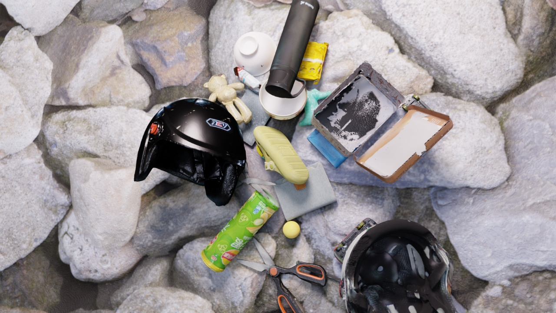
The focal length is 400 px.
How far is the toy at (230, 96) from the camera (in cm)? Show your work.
Opposite edges: (204, 83), (250, 120)
Real span ~ 14.8 cm
Span in the image = sqrt((250 - 204)**2 + (120 - 83)**2) = 59 px
Depth = focal length * real span / span in the image = 400 * 14.8 / 59 = 100.3 cm
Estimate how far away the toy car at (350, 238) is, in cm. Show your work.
Opposite edges: (371, 219), (336, 258)
Real span ~ 11.9 cm
Span in the image = sqrt((371 - 336)**2 + (258 - 219)**2) = 52 px
Depth = focal length * real span / span in the image = 400 * 11.9 / 52 = 91.5 cm
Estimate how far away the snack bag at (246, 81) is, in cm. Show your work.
Opposite edges: (234, 68), (259, 89)
Real span ~ 8.3 cm
Span in the image = sqrt((259 - 234)**2 + (89 - 68)**2) = 33 px
Depth = focal length * real span / span in the image = 400 * 8.3 / 33 = 100.6 cm
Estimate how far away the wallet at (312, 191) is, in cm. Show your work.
Opposite edges: (279, 203), (330, 181)
Real span ~ 13.2 cm
Span in the image = sqrt((330 - 279)**2 + (203 - 181)**2) = 56 px
Depth = focal length * real span / span in the image = 400 * 13.2 / 56 = 94.3 cm
